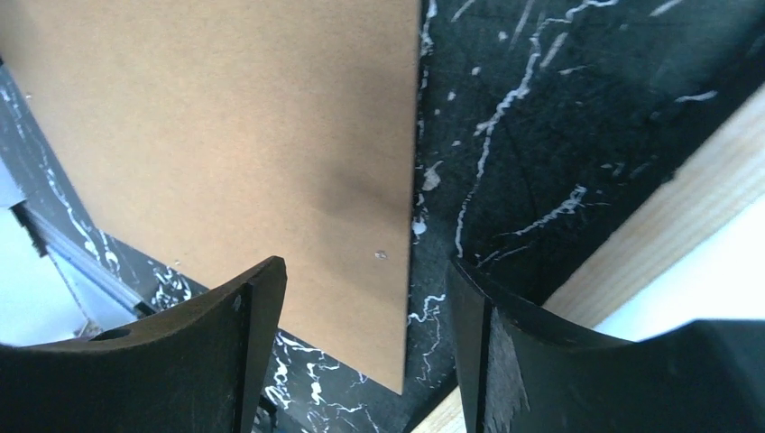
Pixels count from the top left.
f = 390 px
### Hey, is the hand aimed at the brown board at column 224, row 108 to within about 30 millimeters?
No.

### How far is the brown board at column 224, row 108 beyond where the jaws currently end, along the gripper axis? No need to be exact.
About 0.06 meters.

